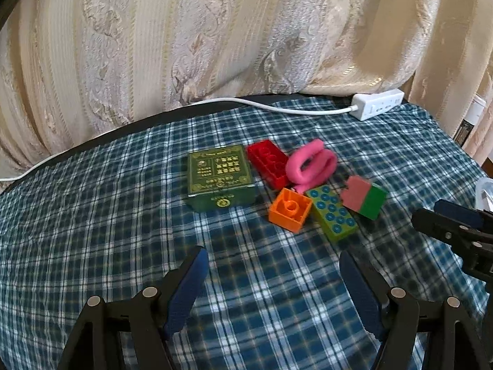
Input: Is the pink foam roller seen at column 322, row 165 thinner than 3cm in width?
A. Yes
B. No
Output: B. No
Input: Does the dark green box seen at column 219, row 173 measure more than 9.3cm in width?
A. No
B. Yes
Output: A. No
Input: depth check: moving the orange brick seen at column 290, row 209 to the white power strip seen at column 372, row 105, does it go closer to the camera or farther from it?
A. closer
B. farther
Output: B. farther
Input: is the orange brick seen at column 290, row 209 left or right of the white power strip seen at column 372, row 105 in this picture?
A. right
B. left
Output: B. left
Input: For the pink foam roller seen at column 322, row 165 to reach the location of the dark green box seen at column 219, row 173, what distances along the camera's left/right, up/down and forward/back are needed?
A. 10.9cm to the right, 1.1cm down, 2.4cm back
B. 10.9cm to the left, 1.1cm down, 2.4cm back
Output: B. 10.9cm to the left, 1.1cm down, 2.4cm back
